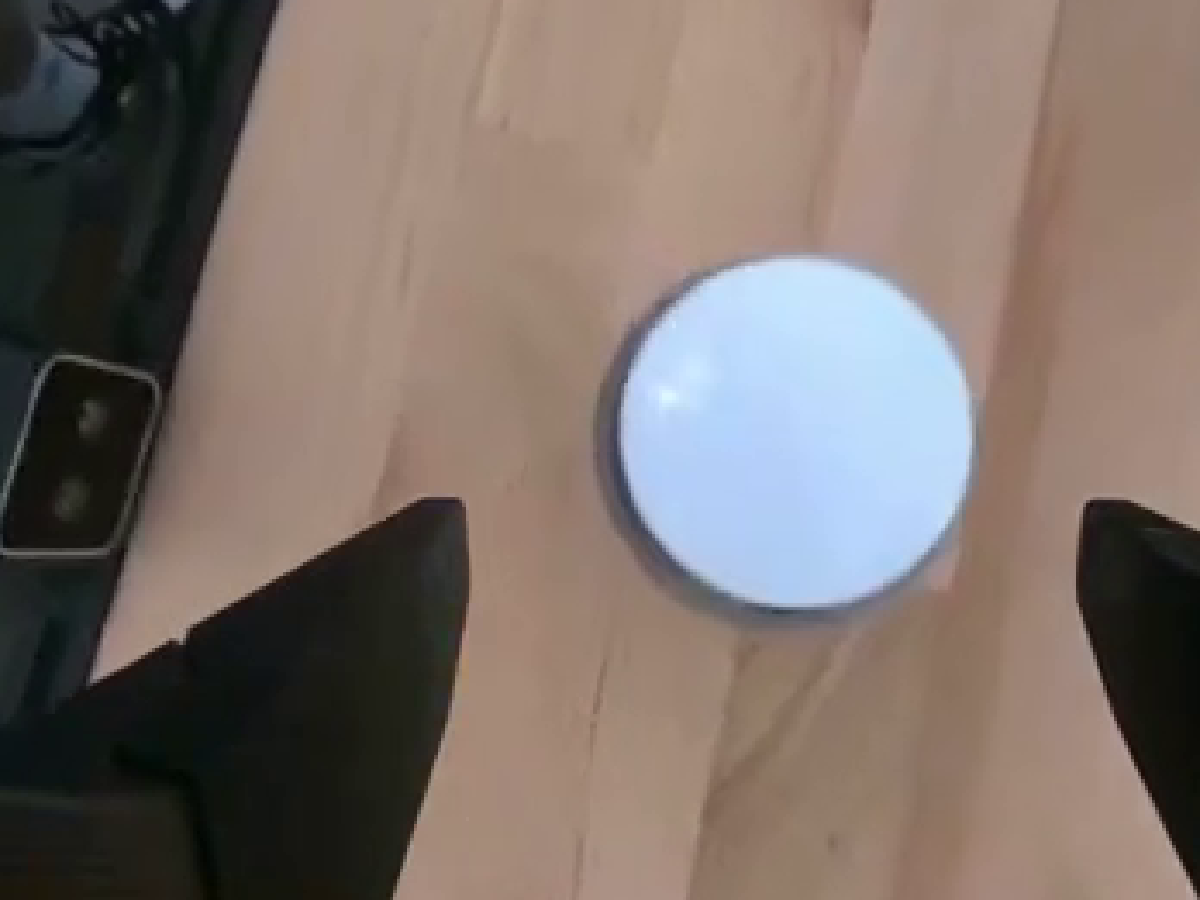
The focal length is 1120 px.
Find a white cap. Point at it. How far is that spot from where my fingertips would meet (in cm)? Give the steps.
Where the fingertips would meet: pixel (791, 539), depth: about 10.9 cm
White cap: pixel (794, 432), depth: about 15.3 cm
Ahead = object depth - fingertip depth = 15.3 - 10.9 = 4.4 cm
Right of the fingertips: about 0.5 cm
Down from the fingertips: about -0.7 cm
Straight-line distance = sqrt(ahead^2 + right^2 + down^2) = sqrt(4.4^2 + 0.5^2 + (-0.7)^2) = 4.5 cm
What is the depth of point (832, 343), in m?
0.155
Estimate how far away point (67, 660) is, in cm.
26.2
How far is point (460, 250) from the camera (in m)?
0.276
